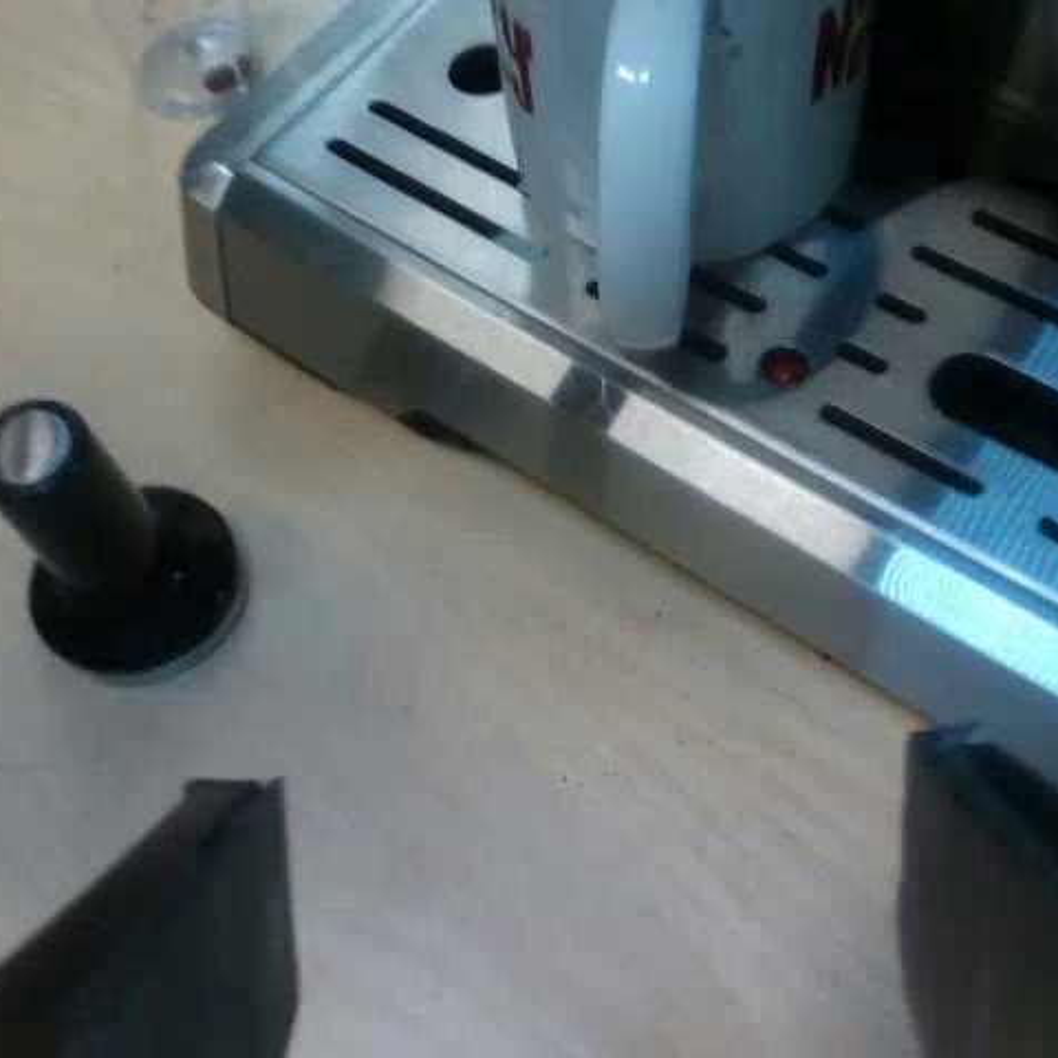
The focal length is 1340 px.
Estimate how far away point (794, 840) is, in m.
0.294
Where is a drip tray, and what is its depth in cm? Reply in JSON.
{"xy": [942, 430], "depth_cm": 27.7}
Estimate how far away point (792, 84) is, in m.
0.264
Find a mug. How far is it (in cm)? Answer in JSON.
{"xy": [684, 131], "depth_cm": 22.5}
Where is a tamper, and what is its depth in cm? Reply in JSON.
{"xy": [139, 578], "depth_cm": 31.3}
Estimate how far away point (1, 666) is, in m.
0.328
